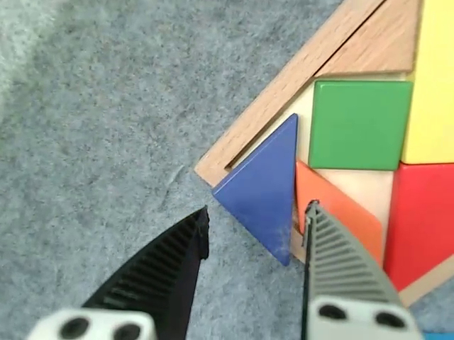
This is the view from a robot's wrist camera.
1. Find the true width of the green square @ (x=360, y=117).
3.5 cm.
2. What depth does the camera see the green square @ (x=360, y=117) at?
12.6 cm.
